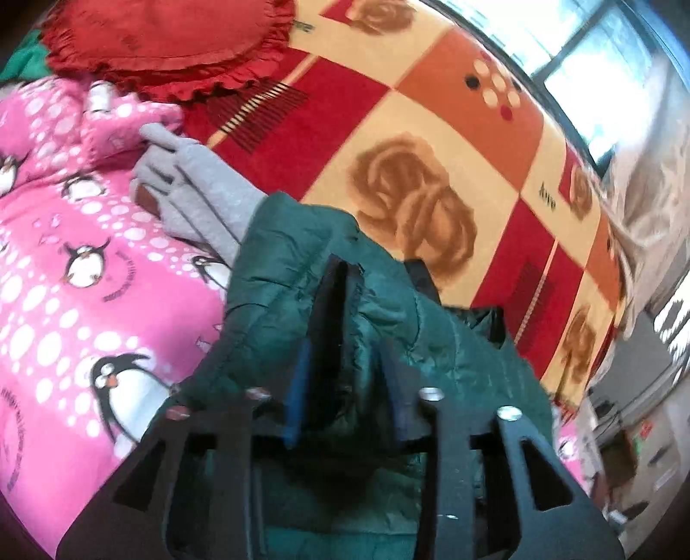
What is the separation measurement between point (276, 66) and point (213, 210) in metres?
0.279

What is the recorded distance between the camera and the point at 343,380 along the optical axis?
0.115m

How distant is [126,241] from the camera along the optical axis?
0.165m

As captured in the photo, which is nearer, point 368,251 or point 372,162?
point 368,251

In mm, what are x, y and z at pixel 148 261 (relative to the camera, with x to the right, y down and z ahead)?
(-153, -16, 170)

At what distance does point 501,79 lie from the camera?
30.9cm

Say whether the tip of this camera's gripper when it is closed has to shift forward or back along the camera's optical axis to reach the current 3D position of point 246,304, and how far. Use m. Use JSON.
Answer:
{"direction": "forward", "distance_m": 0.025}

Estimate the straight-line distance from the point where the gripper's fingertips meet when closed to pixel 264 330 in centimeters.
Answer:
4.7

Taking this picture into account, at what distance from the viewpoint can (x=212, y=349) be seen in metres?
0.135

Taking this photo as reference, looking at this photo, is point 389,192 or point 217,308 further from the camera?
point 389,192

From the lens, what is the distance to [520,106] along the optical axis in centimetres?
32.3

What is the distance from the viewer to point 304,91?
29.7cm

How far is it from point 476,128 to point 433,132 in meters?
0.082

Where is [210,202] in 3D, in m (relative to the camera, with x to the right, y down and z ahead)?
(-0.113, -0.069, 0.202)

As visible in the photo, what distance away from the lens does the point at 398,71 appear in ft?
0.975

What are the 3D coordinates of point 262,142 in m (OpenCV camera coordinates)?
(-0.096, -0.170, 0.281)

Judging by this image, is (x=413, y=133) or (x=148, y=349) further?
(x=413, y=133)

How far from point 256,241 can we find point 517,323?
424mm

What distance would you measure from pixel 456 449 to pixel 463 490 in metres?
0.014

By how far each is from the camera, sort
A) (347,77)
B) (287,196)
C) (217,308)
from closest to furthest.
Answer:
(217,308), (287,196), (347,77)

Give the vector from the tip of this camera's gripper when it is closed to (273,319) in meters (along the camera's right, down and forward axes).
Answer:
(-0.040, -0.012, 0.022)

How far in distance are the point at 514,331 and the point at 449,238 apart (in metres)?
0.213

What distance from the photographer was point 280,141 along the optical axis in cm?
28.7

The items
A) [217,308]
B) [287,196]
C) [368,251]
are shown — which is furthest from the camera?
[368,251]

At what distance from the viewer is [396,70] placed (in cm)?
29.7

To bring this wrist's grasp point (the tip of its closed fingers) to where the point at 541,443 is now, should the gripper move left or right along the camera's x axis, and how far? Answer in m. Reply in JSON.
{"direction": "right", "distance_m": 0.061}

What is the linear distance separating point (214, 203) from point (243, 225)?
3.4 centimetres
